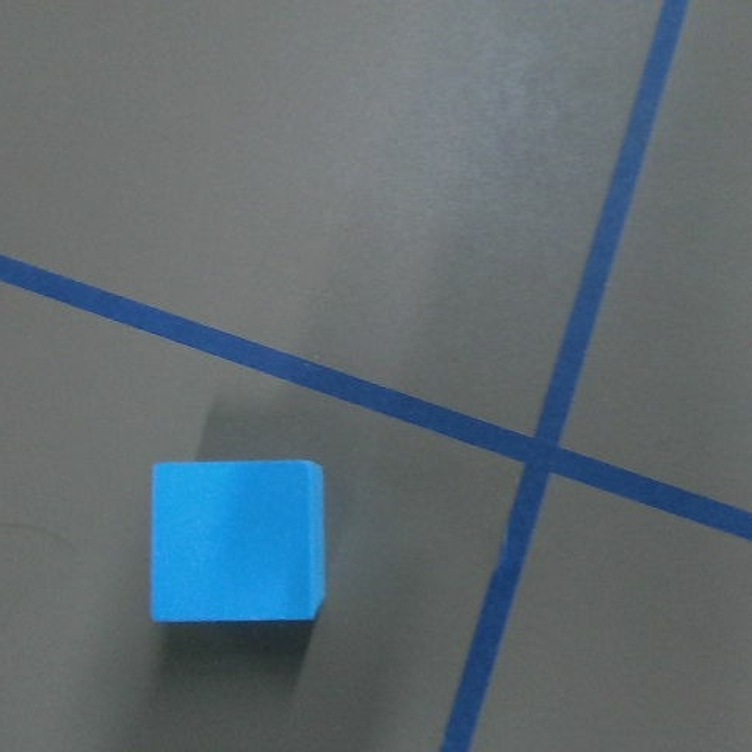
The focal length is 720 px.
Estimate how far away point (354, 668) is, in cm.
26.6
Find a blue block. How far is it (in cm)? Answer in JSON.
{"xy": [238, 525], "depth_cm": 22.5}
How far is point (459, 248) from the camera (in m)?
0.291
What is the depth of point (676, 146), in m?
0.298
